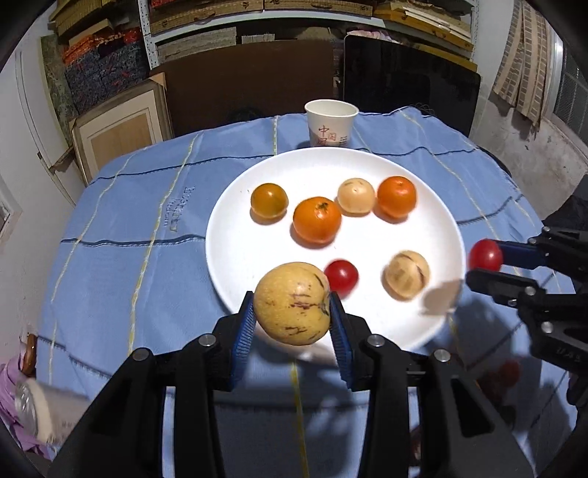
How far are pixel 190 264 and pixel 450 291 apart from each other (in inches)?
9.98

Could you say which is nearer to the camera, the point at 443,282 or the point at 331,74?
the point at 443,282

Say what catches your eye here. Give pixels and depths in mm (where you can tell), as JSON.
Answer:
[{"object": "blue tablecloth", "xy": [121, 235], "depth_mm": 244}, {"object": "white plate", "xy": [235, 235], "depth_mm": 221}, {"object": "can", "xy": [28, 405]}, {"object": "red tomato", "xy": [341, 275], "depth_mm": 173}, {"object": "paper cup", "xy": [331, 123], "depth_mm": 257}]

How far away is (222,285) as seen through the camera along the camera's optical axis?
0.169 meters

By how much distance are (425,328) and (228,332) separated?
0.144 metres

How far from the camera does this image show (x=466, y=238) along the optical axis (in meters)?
0.230

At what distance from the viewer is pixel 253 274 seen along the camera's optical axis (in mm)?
202

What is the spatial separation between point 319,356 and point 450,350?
0.448 ft

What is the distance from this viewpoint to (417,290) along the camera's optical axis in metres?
0.165

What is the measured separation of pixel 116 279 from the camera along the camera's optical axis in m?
0.204

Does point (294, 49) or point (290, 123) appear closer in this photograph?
point (290, 123)

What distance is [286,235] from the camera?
0.231 metres

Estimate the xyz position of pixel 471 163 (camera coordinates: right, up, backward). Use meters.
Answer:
(0.369, 0.162, -0.329)

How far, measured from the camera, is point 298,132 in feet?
1.231

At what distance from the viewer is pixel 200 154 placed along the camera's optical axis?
13.76 inches

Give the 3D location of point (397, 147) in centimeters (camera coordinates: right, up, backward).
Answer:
(19.3, 17.1, -35.0)

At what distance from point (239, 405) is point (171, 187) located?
0.298 m

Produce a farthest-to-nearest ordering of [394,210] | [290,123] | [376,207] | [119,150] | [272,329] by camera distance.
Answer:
[119,150] > [290,123] > [376,207] > [394,210] > [272,329]
